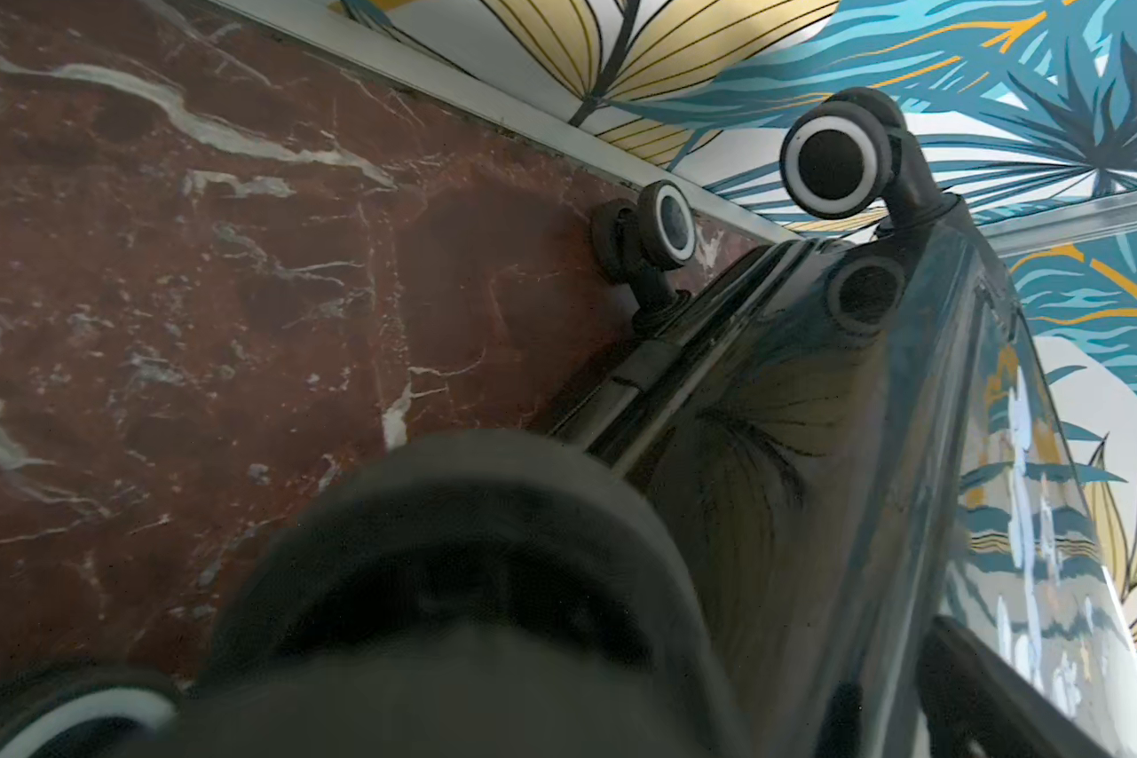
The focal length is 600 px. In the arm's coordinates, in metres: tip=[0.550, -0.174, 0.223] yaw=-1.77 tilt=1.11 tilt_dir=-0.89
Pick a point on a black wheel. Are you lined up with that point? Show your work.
Black wheel: pixel (43, 723)
Where the gripper would land if lowered straight down: (201, 564)
Offset right in the picture ≈ -0.042 m
Offset up in the picture ≈ -0.028 m
Picture right, in the arm's axes = (cos(yaw), sin(yaw)) = (cos(-1.77), sin(-1.77)) = (-0.198, -0.980)
Picture up, in the arm's axes = (-sin(yaw), cos(yaw)) = (0.980, -0.198)
Move = offset right × picture right + offset up × picture up = -0.042 × (-0.198, -0.980) + (-0.028) × (0.980, -0.198) = (-0.019, 0.047) m
Goal = tip + move = (0.550, -0.174) + (-0.019, 0.047) = (0.531, -0.127) m
Distance to move = √((-0.019)² + 0.047²) = 0.051 m
Lined up (within 0.02 m)? 0.051 ≥ 0.02, so no
